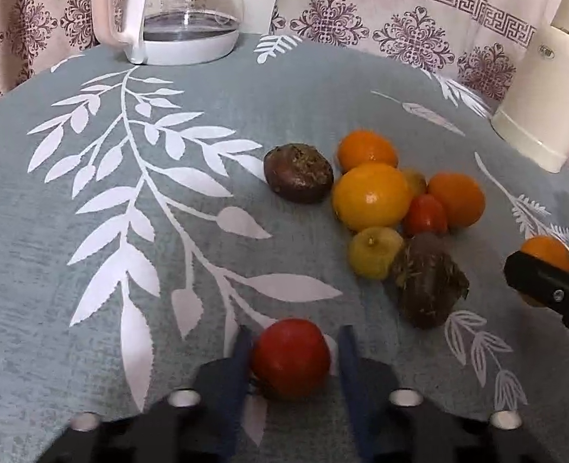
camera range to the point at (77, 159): 186 millimeters
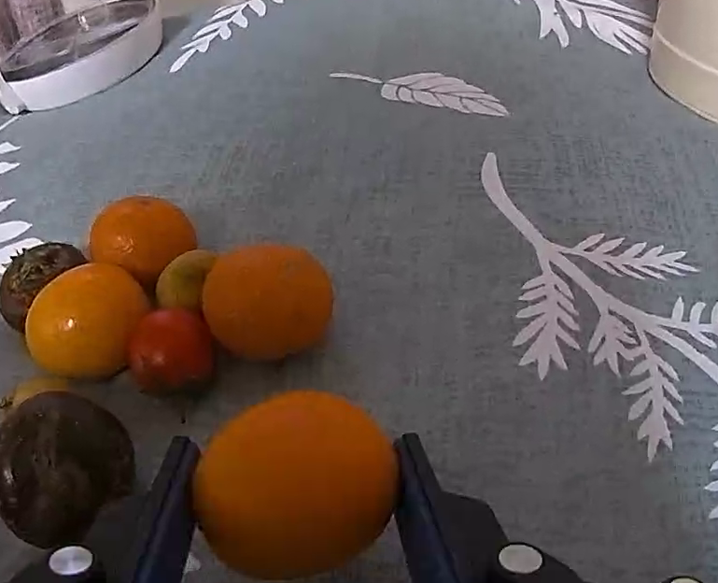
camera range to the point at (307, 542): 99 millimeters
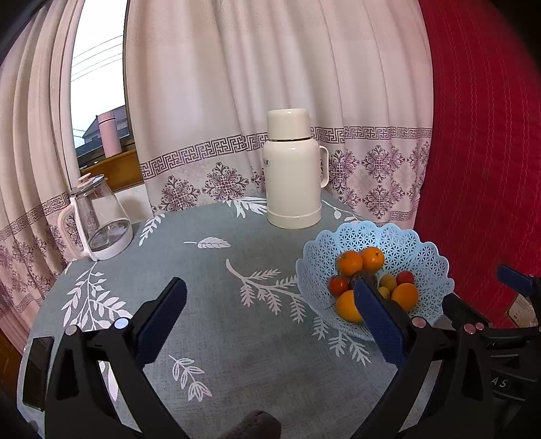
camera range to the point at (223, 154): 589 millimeters
